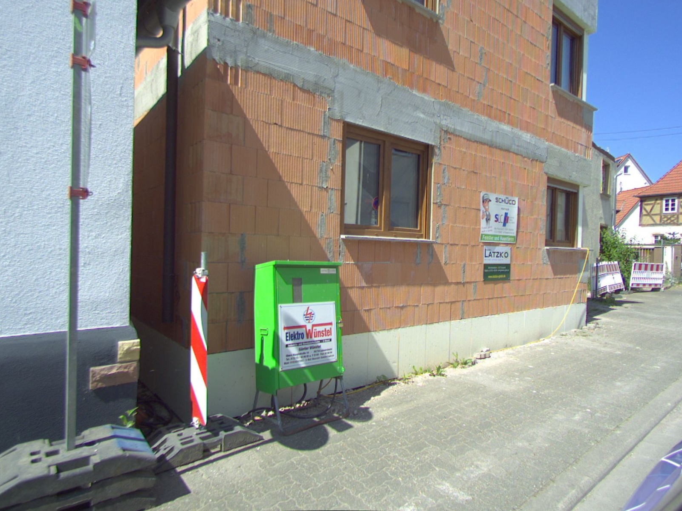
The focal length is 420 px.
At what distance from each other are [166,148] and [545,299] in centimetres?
643

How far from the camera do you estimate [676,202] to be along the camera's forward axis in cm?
3924

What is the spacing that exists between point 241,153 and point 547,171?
572cm

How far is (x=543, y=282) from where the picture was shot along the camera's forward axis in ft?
24.1

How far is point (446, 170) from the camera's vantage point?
5.55 meters

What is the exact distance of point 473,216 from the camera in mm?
5991

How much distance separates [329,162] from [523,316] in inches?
175

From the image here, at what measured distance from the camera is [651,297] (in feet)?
45.6

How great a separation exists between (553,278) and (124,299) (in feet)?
23.1

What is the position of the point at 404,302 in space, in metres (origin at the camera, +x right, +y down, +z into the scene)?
(0.77, 0.54, 5.14)

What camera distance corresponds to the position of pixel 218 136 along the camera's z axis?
3596 mm

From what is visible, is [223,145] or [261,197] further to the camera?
[261,197]

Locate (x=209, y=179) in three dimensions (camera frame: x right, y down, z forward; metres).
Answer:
(-1.12, -0.62, 3.57)

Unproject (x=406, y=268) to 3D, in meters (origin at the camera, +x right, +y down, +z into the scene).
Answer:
(0.80, 0.15, 5.15)

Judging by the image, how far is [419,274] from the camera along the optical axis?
17.4 feet

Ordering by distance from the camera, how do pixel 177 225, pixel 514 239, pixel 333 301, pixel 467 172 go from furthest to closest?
pixel 514 239 > pixel 467 172 > pixel 333 301 > pixel 177 225

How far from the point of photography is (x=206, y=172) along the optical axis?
3569 millimetres

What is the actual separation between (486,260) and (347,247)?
2.61m

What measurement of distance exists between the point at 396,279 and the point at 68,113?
359cm

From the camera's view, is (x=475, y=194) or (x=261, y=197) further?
(x=475, y=194)

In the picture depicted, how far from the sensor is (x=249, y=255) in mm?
3836

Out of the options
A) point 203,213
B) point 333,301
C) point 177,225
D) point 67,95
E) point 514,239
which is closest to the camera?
point 67,95

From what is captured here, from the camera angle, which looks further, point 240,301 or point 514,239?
point 514,239
